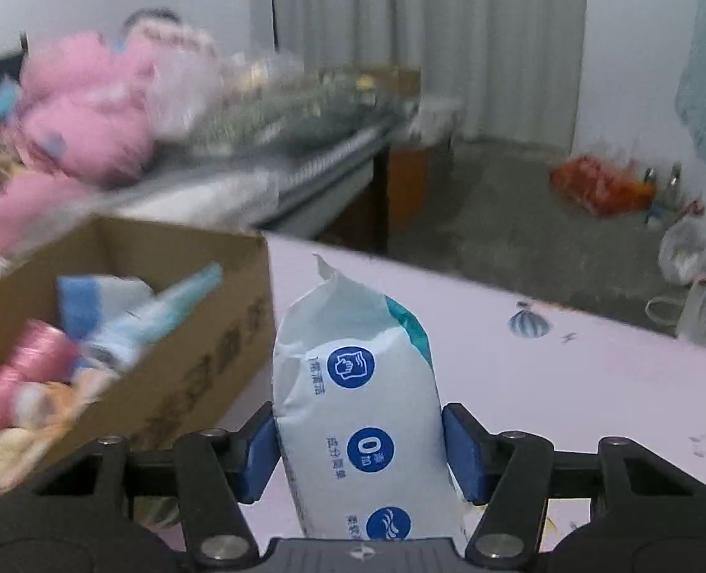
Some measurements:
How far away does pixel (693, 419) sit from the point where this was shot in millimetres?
301 millimetres.
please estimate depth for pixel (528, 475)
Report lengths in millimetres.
73 millimetres.
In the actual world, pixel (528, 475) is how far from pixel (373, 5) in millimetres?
3104 millimetres.
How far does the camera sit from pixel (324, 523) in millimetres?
109 millimetres.
